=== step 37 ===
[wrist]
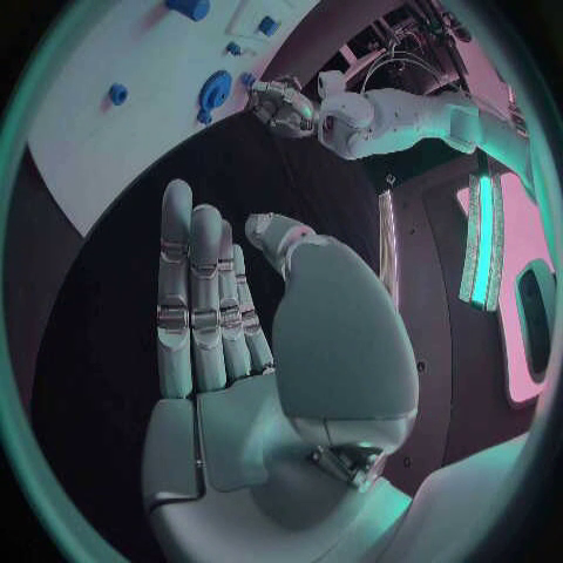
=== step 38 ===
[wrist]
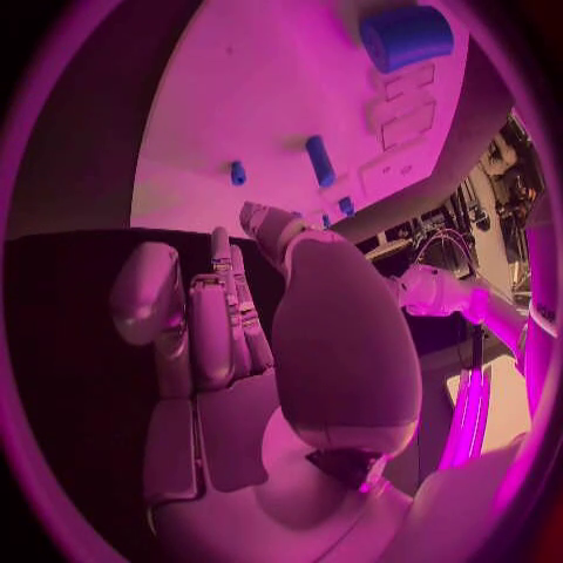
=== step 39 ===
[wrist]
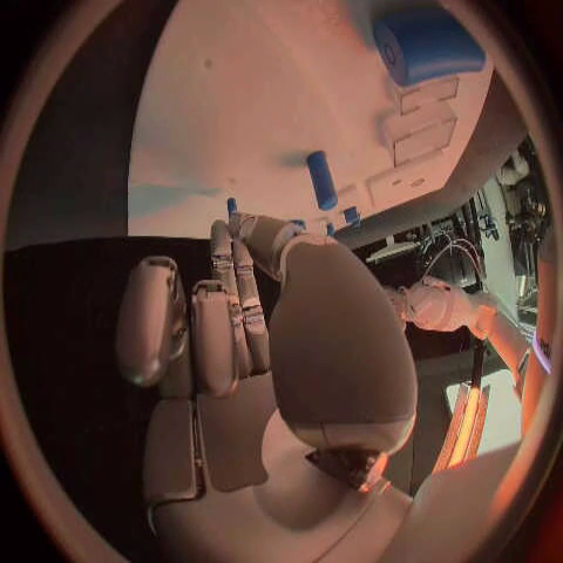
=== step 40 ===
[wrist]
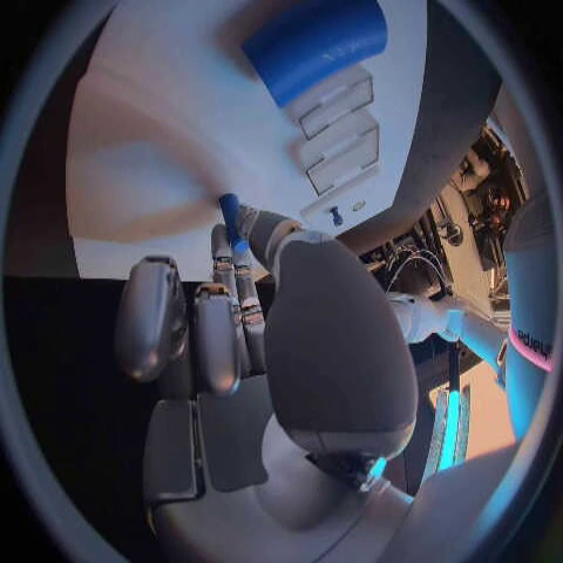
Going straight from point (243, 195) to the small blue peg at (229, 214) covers 0.03 m.
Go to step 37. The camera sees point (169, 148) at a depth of 0.19 m.
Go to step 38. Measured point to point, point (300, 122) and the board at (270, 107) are 0.03 m apart.
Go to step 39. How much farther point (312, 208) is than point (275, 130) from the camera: 0.13 m.
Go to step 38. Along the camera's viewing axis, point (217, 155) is 0.12 m out.
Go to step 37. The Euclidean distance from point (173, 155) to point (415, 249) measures 2.33 m.
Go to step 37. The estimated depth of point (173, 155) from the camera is 0.21 m.
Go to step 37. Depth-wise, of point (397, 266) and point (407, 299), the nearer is point (407, 299).
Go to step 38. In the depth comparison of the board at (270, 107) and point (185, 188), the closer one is the board at (270, 107).
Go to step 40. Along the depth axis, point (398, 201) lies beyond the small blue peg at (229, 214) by 0.14 m.
